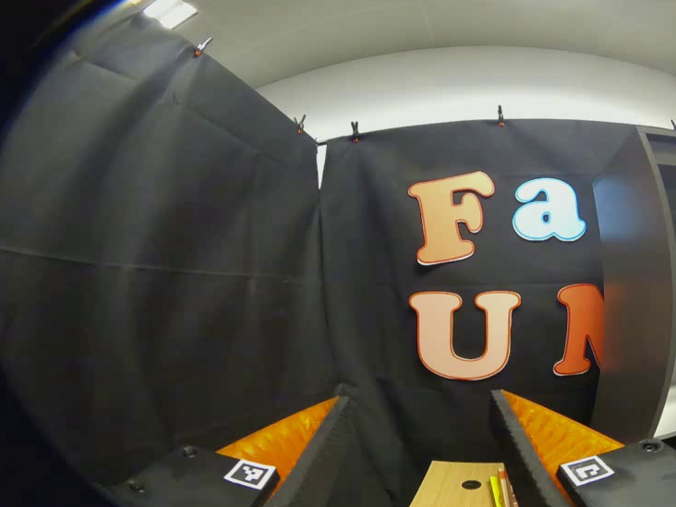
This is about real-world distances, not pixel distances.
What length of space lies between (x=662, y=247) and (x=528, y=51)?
217.9 cm

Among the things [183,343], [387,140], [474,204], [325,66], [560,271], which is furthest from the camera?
[325,66]

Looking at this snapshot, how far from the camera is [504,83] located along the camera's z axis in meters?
1.36

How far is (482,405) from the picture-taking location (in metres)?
0.69

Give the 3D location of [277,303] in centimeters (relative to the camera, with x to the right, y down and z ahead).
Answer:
(-16.6, 14.7, 77.1)

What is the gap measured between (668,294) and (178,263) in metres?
0.86

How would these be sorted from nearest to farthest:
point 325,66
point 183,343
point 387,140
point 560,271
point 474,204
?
1. point 183,343
2. point 560,271
3. point 474,204
4. point 387,140
5. point 325,66

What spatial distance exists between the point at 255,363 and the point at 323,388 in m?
0.29

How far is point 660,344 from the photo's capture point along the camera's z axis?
224 mm

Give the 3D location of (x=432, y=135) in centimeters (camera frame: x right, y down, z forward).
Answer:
(32.1, -50.0, 96.7)

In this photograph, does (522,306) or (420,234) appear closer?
(522,306)

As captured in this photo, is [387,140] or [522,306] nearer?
[522,306]

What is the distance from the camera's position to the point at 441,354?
2.581ft

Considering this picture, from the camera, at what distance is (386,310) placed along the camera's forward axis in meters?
0.92

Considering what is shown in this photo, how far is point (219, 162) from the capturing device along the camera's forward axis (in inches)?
25.67

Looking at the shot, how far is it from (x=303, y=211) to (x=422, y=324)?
21.44 inches

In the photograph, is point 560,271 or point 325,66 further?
point 325,66

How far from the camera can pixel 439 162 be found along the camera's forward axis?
3.070 ft

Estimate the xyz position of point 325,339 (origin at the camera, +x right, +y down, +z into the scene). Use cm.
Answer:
(-5.0, 30.8, 91.2)

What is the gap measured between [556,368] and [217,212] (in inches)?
38.67

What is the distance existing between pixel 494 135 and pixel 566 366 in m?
0.90

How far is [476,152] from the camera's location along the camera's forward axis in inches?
34.45

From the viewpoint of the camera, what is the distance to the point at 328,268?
97.1 cm
